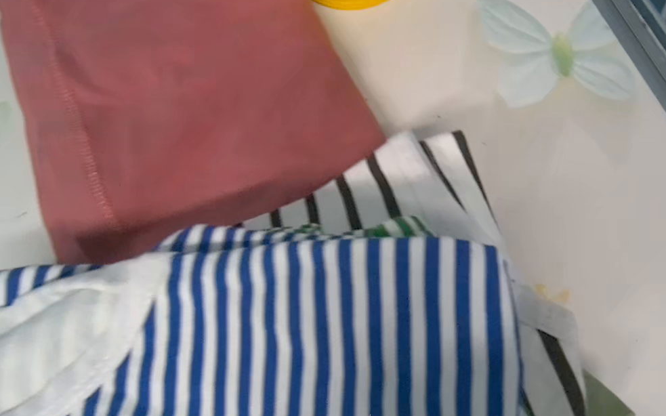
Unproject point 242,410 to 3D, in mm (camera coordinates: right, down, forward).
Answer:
(-30, 66, 161)

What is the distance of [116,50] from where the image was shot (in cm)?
32.3

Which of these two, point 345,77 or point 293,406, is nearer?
point 293,406

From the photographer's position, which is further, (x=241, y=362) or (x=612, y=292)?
(x=612, y=292)

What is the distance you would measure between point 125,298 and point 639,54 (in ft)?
1.069

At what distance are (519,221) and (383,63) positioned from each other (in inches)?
5.33

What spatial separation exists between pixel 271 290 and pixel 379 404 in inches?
2.05

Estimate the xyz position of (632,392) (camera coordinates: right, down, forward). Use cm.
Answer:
(15.0, 8.6, 19.5)

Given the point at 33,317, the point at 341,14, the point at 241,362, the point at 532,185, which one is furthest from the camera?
the point at 341,14

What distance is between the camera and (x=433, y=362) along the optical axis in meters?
0.141

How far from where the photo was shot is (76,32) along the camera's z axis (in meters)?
0.334

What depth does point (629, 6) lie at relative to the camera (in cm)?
34.3

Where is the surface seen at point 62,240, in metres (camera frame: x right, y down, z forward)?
(-0.145, 0.020, 0.295)

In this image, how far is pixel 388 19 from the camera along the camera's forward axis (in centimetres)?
32.7

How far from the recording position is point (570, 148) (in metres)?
0.259

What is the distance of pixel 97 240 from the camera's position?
0.279m

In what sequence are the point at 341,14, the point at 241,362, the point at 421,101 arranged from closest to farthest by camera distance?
the point at 241,362 < the point at 421,101 < the point at 341,14

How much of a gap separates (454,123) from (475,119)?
1.4 centimetres

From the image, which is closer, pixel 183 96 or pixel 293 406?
pixel 293 406

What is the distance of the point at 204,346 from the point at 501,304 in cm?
10.5

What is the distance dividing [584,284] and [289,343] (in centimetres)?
16.4

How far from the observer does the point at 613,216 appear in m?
0.235

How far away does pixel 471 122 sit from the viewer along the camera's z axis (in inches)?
11.08
